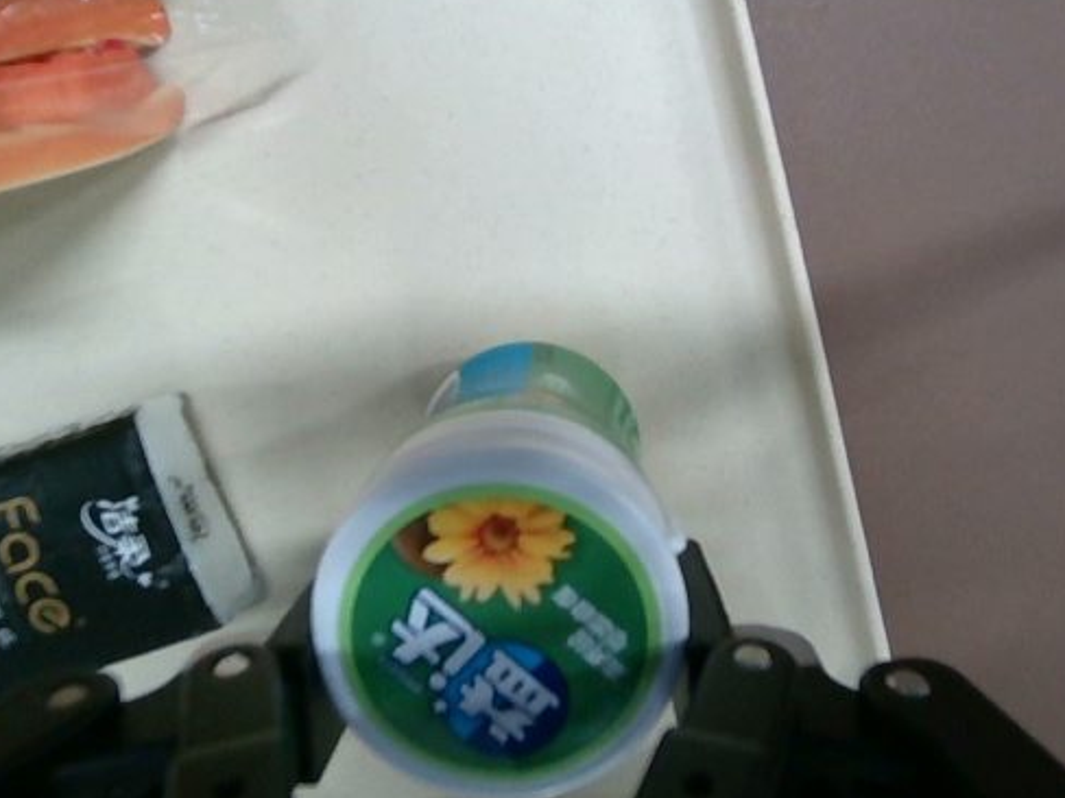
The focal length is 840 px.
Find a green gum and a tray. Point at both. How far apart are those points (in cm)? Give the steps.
Green gum: pixel (498, 622), depth: about 11.8 cm
Tray: pixel (524, 88), depth: about 20.1 cm
Difference across the image: about 9.4 cm
Depth difference = 20.1 - 11.8 = 8.3 cm
Straight-line distance = sqrt(difference across the image^2 + depth difference^2) = sqrt(9.4^2 + 8.3^2) = 12.5 cm
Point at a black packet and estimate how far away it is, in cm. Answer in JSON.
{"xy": [57, 557], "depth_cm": 18.4}
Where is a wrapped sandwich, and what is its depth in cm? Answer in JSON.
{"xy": [25, 46], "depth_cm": 15.9}
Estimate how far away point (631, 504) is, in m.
0.117
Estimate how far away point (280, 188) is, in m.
0.203
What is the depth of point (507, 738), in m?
0.120
